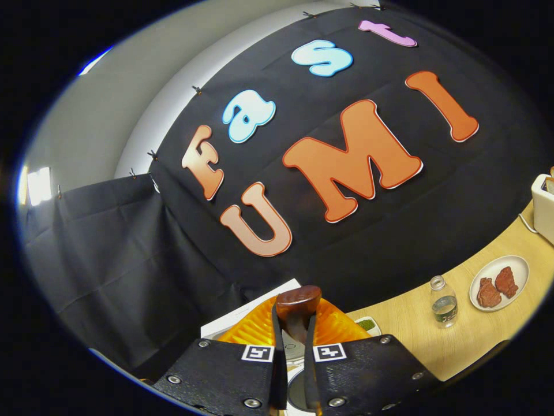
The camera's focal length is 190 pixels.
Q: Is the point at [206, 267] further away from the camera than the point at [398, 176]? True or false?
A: true
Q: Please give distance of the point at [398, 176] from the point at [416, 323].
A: 19.5 inches
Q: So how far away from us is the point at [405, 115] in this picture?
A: 15.2 inches
